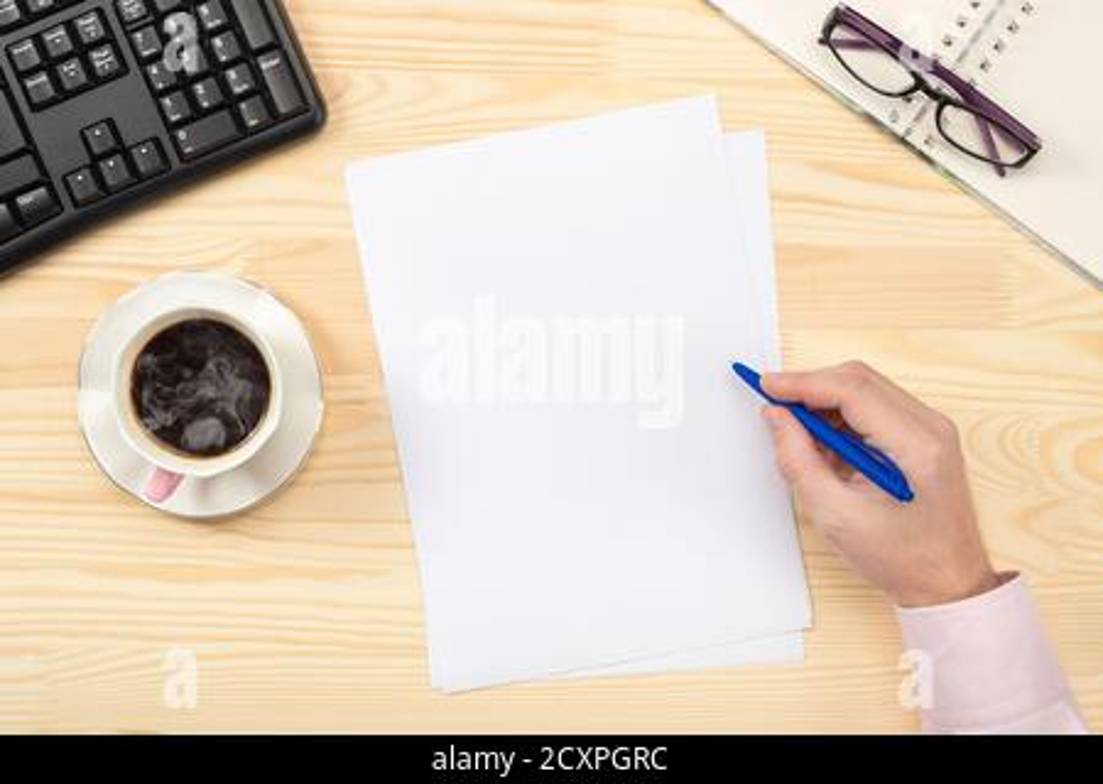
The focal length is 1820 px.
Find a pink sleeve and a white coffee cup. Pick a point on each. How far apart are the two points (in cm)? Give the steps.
Pink sleeve: pixel (989, 667), depth ≈ 101.3 cm
White coffee cup: pixel (165, 454), depth ≈ 95.8 cm
Offset in the image plane ≈ 46.2 cm
Depth offset = 101.3 - 95.8 = 5.5 cm
Straight-line distance = sqrt(offset in the image plane^2 + depth offset^2) = sqrt(46.2^2 + 5.5^2) = 46.5 cm
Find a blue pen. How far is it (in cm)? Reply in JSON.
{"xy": [841, 442], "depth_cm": 100.3}
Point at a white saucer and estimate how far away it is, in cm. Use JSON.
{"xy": [273, 452], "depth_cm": 99.7}
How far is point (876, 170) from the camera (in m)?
1.041
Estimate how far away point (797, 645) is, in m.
1.032
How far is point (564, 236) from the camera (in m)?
1.029
